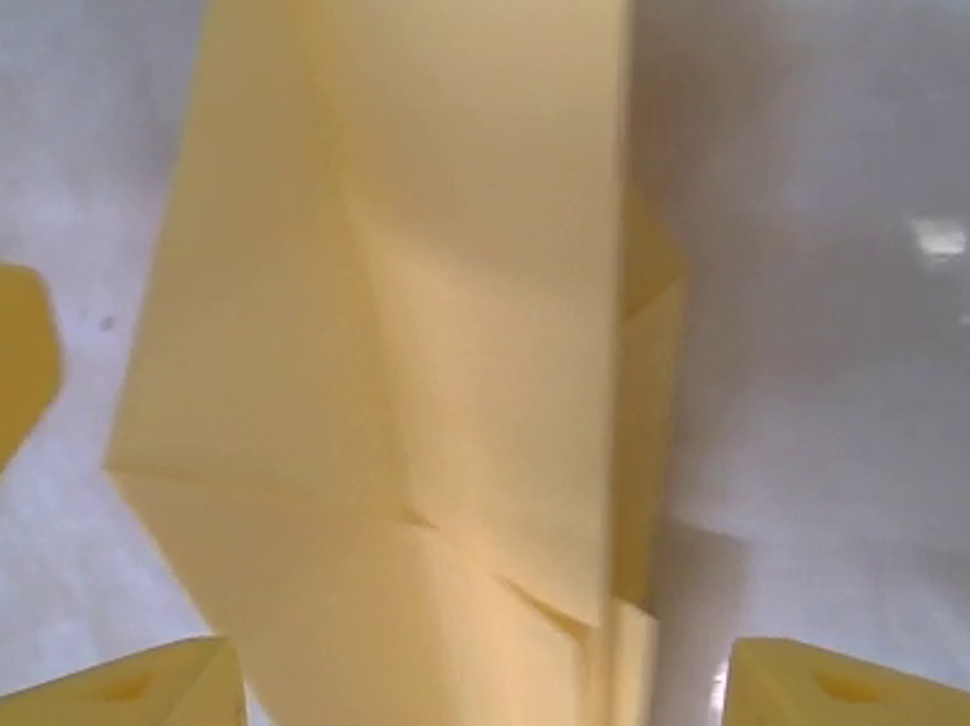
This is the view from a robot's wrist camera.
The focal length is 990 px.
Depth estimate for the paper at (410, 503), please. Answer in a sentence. The distance from the camera to the paper at (410, 503) is 6.2 inches.
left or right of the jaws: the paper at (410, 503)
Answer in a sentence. To line up with the paper at (410, 503), the gripper must shift left.
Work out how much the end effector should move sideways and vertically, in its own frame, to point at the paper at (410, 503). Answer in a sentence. In the tool frame, pointing the fingers straight at the paper at (410, 503) calls for a shift of 0.4 inches left and 0.9 inches down.
